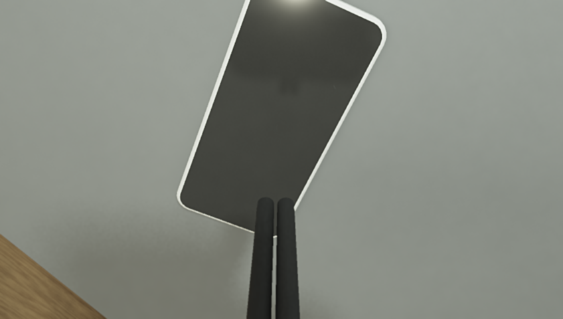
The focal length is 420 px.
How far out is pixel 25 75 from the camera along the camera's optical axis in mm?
233

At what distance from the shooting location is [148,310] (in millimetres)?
317

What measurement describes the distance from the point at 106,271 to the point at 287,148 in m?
0.167

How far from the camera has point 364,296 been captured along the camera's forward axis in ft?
0.982

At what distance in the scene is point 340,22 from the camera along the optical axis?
0.668 ft

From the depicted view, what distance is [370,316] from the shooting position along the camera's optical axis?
308 millimetres

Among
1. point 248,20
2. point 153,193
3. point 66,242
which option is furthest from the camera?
point 66,242

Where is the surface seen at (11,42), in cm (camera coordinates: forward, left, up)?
(22.5, 14.4, 6.2)

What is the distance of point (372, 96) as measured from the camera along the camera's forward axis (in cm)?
22.9

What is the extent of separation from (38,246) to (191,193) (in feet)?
0.416

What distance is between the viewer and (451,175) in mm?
250

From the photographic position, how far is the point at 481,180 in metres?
0.250

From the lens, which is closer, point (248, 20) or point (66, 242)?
point (248, 20)

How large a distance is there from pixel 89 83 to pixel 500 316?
314 millimetres

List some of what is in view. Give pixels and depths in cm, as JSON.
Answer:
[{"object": "phone", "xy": [277, 105], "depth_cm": 22.5}]

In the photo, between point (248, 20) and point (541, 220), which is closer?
point (248, 20)

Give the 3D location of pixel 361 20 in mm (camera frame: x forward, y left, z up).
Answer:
(203, -39, 67)

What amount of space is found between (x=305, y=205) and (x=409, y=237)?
0.072m
